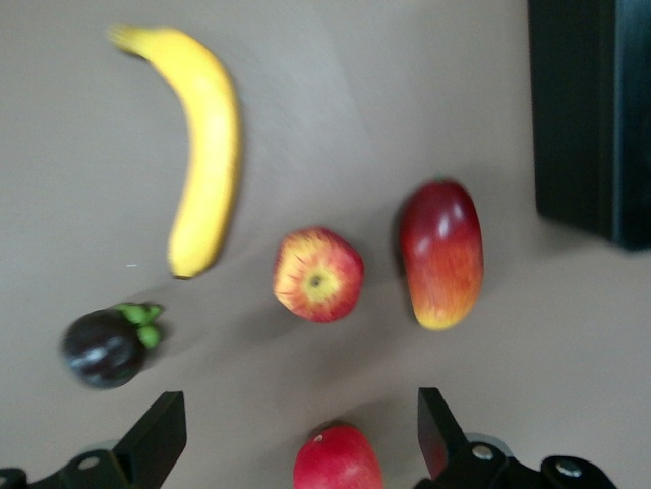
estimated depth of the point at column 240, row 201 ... 0.32 m.
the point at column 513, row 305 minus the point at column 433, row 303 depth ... 0.05 m.
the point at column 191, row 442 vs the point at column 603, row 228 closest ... The point at column 603, row 228.
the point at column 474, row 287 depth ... 0.30 m.
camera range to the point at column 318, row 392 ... 0.36 m.
